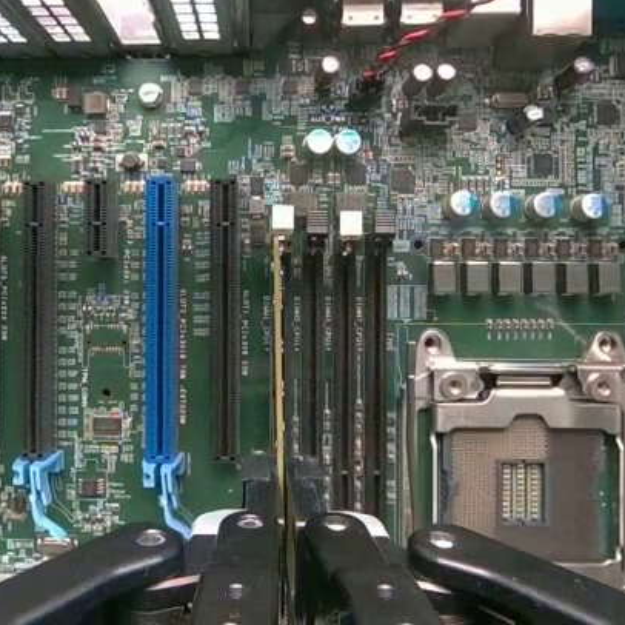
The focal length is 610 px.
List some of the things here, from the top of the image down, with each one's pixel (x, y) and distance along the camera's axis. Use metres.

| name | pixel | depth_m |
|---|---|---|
| black expansion slot | [223, 194] | 0.193 |
| black expansion slot | [100, 194] | 0.195 |
| blue expansion slot | [162, 194] | 0.194 |
| black expansion slot | [39, 319] | 0.191 |
| black memory slot | [311, 387] | 0.196 |
| black memory slot | [374, 388] | 0.195 |
| black memory slot | [342, 413] | 0.196 |

